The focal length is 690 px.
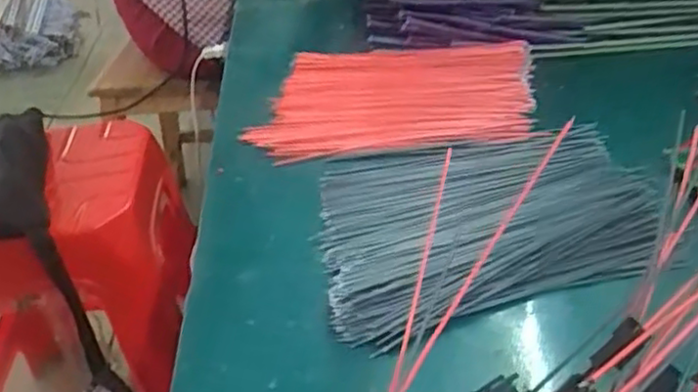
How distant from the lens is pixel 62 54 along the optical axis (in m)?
2.390

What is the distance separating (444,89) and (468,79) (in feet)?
0.067

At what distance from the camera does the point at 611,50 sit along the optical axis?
21.97 inches

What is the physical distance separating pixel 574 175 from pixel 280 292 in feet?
0.612

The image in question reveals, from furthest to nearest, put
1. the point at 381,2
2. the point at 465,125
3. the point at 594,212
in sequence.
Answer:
1. the point at 381,2
2. the point at 465,125
3. the point at 594,212

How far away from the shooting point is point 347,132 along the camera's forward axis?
48.8 cm

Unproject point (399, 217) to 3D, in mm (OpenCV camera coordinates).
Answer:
(29, 12, 393)

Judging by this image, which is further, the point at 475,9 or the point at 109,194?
the point at 109,194

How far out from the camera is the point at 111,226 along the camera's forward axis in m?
0.833

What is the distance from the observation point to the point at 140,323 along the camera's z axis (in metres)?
0.882

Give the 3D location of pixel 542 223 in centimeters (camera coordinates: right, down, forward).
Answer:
(10.1, 1.4, 36.4)

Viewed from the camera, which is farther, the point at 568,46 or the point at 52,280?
the point at 52,280

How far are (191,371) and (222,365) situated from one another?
0.047 ft

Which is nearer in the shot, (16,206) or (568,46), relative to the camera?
(568,46)

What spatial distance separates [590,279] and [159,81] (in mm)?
1033

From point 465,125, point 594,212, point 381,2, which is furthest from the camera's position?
point 381,2

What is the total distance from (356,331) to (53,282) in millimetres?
611

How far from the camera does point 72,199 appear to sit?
0.891m

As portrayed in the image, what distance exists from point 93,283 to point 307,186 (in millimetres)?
526

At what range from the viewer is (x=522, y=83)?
0.510m

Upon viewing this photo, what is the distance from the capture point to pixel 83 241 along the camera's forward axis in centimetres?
80.9

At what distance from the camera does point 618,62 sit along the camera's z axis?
0.559m

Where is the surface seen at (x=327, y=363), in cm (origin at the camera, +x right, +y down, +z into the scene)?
(-1.0, 7.6, 31.6)
